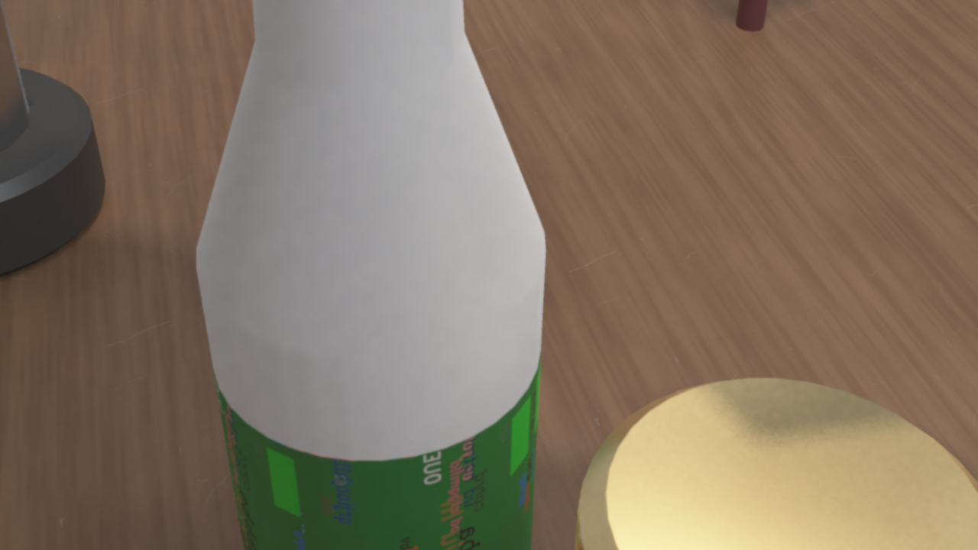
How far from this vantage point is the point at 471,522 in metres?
0.226

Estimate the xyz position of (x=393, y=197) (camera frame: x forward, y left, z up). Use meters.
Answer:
(0.186, 0.014, 0.011)

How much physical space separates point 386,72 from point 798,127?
0.360 metres

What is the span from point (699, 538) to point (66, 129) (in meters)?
0.320

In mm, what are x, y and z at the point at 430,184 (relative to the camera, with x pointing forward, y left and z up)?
(188, 9, 14)

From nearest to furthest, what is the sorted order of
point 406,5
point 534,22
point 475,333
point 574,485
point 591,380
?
point 406,5, point 475,333, point 574,485, point 591,380, point 534,22

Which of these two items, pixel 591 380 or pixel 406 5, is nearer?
pixel 406 5

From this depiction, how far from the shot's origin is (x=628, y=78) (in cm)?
53.9

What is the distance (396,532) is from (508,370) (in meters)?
0.036

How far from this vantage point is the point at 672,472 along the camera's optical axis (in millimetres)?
197

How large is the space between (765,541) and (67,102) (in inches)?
13.47

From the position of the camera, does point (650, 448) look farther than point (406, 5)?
Yes

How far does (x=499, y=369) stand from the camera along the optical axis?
0.683 feet

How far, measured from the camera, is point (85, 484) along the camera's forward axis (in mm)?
355

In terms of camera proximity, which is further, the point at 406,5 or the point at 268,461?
the point at 268,461

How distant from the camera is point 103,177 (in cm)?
46.2

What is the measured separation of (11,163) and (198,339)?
0.293 ft

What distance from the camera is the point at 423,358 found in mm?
196

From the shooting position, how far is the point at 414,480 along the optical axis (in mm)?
212

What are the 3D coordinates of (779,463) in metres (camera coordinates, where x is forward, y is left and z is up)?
(0.199, -0.046, -0.030)

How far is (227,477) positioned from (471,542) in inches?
5.79

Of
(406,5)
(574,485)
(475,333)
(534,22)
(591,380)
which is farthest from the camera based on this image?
(534,22)

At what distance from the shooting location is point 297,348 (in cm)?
19.5
